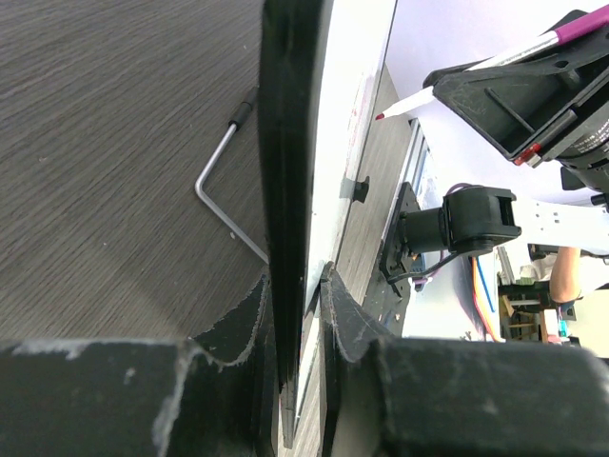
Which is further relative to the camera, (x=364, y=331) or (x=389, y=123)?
(x=389, y=123)

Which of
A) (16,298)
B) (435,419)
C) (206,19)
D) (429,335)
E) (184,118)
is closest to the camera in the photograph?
(435,419)

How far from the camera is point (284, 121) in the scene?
5.7cm

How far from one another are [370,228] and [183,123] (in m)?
0.292

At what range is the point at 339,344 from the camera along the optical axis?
2.88 inches

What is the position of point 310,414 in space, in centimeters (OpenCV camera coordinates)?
(0.4, 15.8, 31.9)

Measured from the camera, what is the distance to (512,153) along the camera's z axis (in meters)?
0.269

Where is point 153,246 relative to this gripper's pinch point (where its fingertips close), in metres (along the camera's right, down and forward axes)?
(-0.087, -0.009, 0.073)

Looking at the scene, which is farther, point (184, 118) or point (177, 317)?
point (184, 118)

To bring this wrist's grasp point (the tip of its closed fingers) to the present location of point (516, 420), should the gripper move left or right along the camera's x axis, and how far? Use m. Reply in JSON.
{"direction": "right", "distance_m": 0.021}

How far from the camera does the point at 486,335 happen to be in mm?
946

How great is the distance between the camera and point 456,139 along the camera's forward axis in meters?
0.760

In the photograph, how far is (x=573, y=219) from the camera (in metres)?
0.489

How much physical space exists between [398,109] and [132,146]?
0.181 meters

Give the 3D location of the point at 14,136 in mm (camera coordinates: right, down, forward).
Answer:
(-135, -44, 172)

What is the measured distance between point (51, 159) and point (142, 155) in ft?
0.167

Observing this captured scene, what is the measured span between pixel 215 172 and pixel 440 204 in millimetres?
619

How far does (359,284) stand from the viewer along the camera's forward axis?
1.413ft

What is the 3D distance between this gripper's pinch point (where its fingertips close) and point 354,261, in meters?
0.288

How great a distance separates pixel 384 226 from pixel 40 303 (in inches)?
16.69

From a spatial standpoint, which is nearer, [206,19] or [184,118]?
[184,118]

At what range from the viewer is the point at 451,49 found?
0.640 m

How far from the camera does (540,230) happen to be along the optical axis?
476mm

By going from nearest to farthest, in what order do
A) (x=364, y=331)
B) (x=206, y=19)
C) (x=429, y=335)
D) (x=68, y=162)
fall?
1. (x=364, y=331)
2. (x=68, y=162)
3. (x=206, y=19)
4. (x=429, y=335)

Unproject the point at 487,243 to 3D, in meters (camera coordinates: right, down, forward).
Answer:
(0.228, 0.016, 0.465)

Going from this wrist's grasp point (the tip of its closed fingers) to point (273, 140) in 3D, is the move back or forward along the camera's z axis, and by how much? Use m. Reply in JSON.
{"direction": "back", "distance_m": 0.090}

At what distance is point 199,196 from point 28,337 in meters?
0.126
